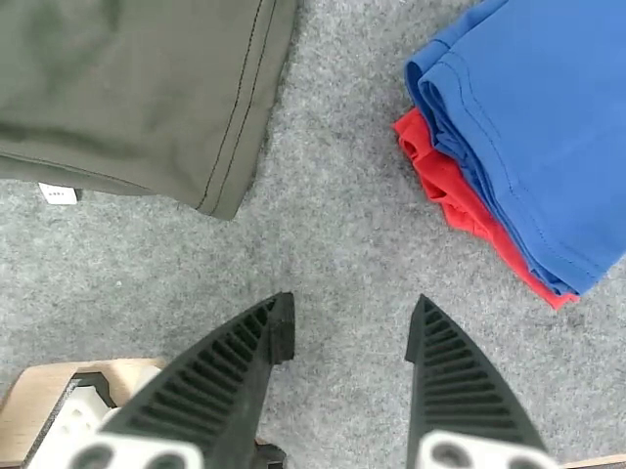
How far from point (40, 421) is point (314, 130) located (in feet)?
0.700

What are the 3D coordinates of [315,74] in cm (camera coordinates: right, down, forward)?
(-0.4, -8.4, 23.2)

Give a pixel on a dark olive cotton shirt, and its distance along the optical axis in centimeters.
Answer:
(128,88), 21.8 centimeters

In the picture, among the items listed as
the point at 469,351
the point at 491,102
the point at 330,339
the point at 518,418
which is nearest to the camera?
the point at 518,418

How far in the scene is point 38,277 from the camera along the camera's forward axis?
223 millimetres

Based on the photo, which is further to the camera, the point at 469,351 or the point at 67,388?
the point at 67,388

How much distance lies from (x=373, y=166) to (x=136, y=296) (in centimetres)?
14.4

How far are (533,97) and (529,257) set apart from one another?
3.17 inches

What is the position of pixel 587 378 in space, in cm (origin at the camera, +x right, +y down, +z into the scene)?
(17.4, 9.4, 29.0)

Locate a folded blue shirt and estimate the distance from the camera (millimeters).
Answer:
(548,128), 224 millimeters

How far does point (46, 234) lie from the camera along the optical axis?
221mm

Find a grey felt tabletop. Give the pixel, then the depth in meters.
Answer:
[333,216], 0.241 meters

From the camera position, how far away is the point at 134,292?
231 millimetres

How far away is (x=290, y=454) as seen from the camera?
0.830ft

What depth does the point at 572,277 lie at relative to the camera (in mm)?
223

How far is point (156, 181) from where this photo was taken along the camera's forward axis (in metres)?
0.225

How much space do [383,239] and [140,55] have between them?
157mm

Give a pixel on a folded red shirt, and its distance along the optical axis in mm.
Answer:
(440,180), 234 mm

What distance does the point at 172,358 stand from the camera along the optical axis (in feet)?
0.784

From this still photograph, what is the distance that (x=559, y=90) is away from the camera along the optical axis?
0.222 m

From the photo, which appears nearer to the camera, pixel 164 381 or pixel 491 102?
pixel 164 381
